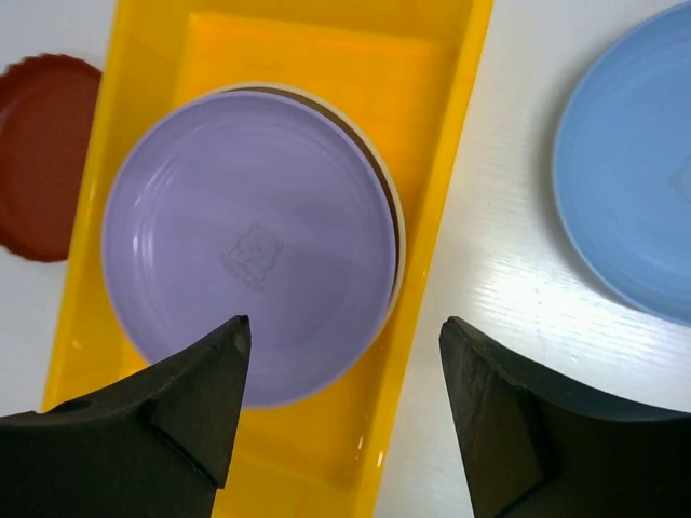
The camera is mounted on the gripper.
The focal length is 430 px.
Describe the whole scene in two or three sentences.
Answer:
A yellow plastic bin sits on a shiny white surface, with a lilac plate resting over a cream-edged round item inside it. A light blue plate lies to the right of the bin and a dark red dish with a scalloped edge lies to the left. Two black gripper fingers reach in from the bottom of the view.
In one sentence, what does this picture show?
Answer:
A two-fingered black gripper is above a yellow bin holding a lilac plate, with a blue plate and a dark red dish outside the bin.
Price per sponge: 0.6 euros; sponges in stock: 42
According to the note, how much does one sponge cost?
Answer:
One sponge costs 0.6 euros.
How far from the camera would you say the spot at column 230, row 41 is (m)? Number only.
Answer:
0.34
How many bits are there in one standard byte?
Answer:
Eight bits
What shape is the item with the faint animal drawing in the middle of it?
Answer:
Round
